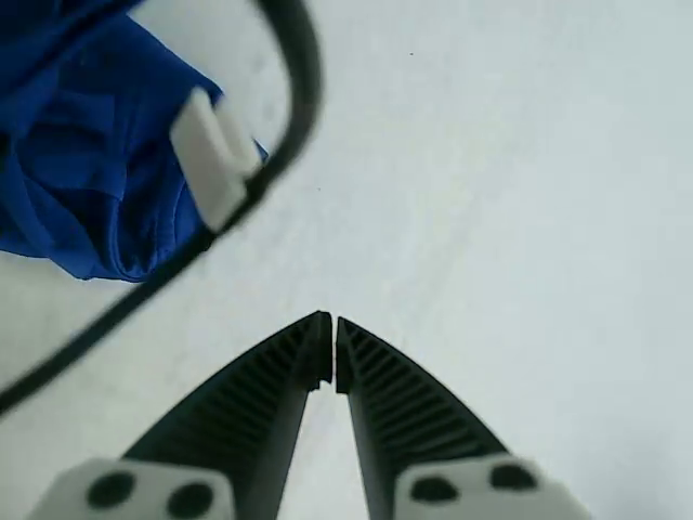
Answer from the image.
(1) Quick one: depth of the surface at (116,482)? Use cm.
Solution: Roughly 7.3 centimetres.
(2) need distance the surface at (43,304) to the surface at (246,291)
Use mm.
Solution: Roughly 89 millimetres.
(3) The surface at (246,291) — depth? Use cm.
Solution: Roughly 23.9 centimetres.
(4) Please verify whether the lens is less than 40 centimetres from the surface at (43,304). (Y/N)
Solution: Y.
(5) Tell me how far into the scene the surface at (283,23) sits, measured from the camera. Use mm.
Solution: Roughly 228 millimetres.
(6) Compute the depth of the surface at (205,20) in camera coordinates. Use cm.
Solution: Roughly 22.1 centimetres.
